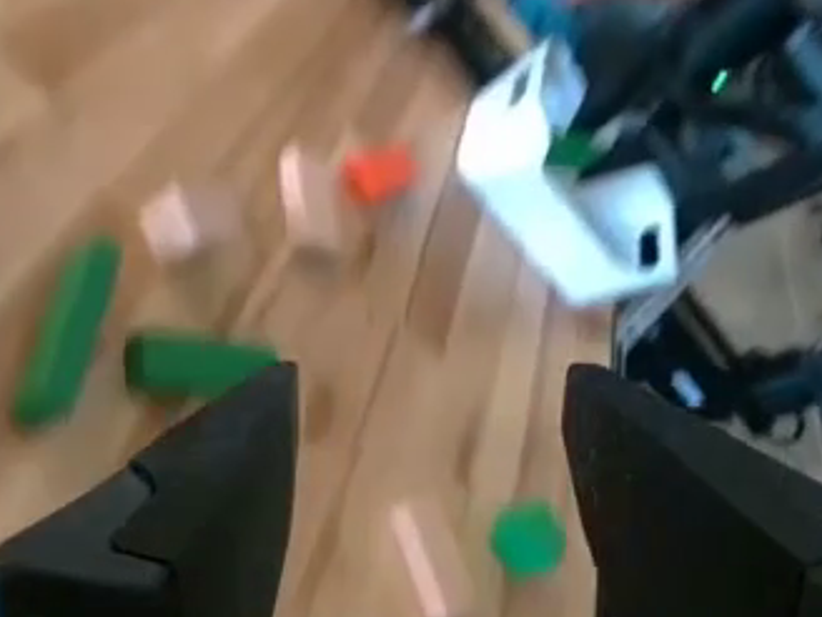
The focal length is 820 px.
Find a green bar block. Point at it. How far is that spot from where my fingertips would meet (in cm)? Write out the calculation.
Where the fingertips would meet: at (446, 406), depth: about 11.0 cm
Green bar block: at (68, 334), depth: about 30.7 cm
Ahead = object depth - fingertip depth = 30.7 - 11.0 = 19.7 cm
Right of the fingertips: about -12.4 cm
Down from the fingertips: about 0.8 cm
Straight-line distance = sqrt(ahead^2 + right^2 + down^2) = sqrt(19.7^2 + (-12.4)^2 + 0.8^2) = 23.3 cm
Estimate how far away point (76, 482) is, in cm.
30.6
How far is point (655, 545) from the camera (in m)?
0.083
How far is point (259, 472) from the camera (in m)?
0.078
